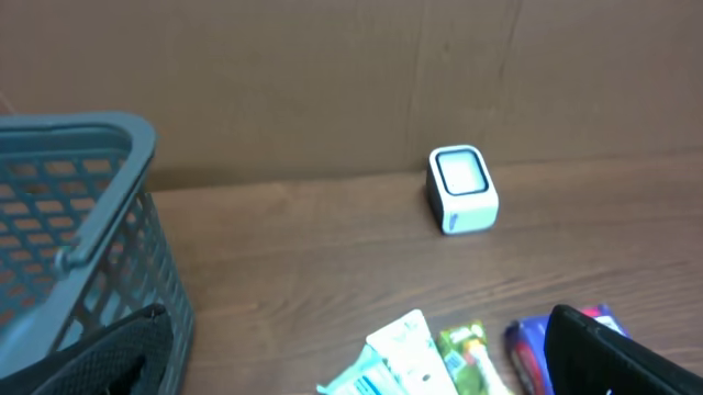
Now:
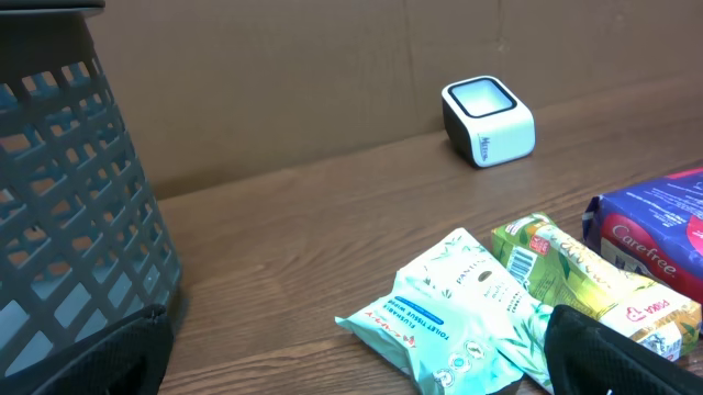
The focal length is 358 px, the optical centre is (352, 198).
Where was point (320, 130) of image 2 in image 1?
[314, 153]
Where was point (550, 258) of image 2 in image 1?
[473, 370]
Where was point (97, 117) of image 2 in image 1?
[146, 239]
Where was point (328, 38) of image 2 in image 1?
[337, 81]
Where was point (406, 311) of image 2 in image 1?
[368, 392]
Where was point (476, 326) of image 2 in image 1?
out of view
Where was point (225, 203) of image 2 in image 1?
[220, 215]
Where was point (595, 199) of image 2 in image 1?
[518, 323]
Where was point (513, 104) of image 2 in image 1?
[485, 186]
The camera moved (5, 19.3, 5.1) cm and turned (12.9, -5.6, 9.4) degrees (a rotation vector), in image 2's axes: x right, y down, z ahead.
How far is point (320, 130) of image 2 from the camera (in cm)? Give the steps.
Same point in image 1: (314, 153)
Lens distortion: small
Corrected for the turn = (314, 153) rotated by (-12.9, 5.6, -9.4) degrees = (349, 238)
Parallax in y = 238 − 130 = 108 px
Pixels from centre = 238 − 198 = 40 px
Depth = (focal length × move down − pixels from centre × move ahead) / parallax = (358 × 19.3 − 40 × 5.1) / 108 = (6909.4 − 204) / 108 = 6705.4 / 108 = 62.1 cm
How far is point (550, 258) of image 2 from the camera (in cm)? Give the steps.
Same point in image 1: (473, 370)
Lens distortion: small
Corrected for the turn = (473, 370) rotated by (-12.9, 5.6, -9.4) degrees = (575, 463)
Parallax in y = 463 − 258 = 205 px
Pixels from centre = 463 − 198 = 265 px
Depth = (focal length × move down − pixels from centre × move ahead) / parallax = (358 × 19.3 − 265 × 5.1) / 205 = (6909.4 − 1351.5) / 205 = 5557.9 / 205 = 27.1 cm
